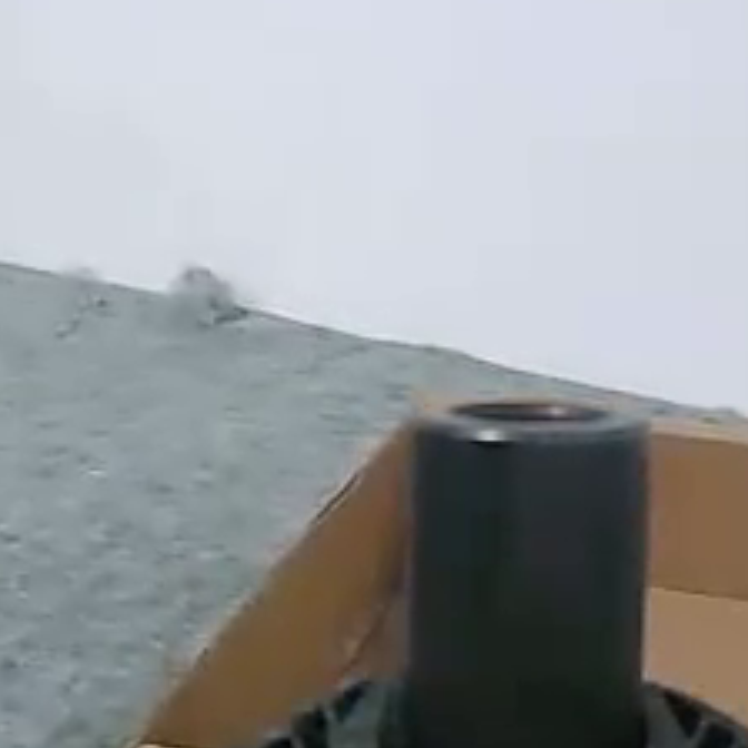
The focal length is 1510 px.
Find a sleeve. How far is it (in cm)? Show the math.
Location: (525, 586)
Edges: (405, 651), (642, 651)
Size in pixels = 642 - 405 = 237 px
True size ~ 1.8 cm
Distance from the camera = focal length * true size / size in pixels = 1510 * 1.8 / 237 = 11.5 cm
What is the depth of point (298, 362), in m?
0.486
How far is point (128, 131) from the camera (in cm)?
55.1
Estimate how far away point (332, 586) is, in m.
0.312
